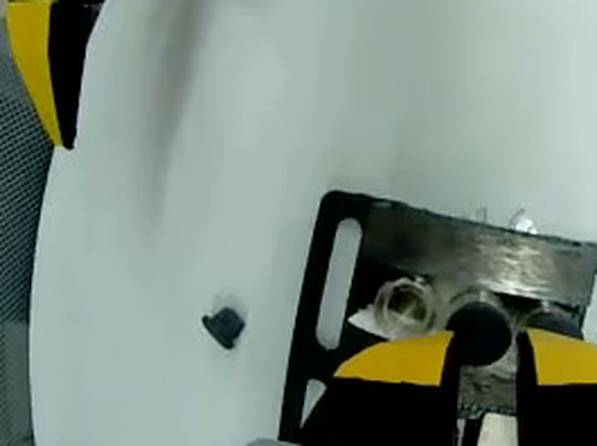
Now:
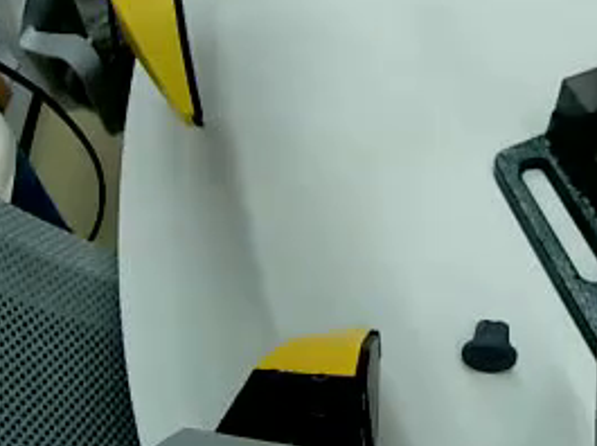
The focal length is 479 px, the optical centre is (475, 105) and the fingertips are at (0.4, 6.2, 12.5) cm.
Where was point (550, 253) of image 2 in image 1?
[306, 300]
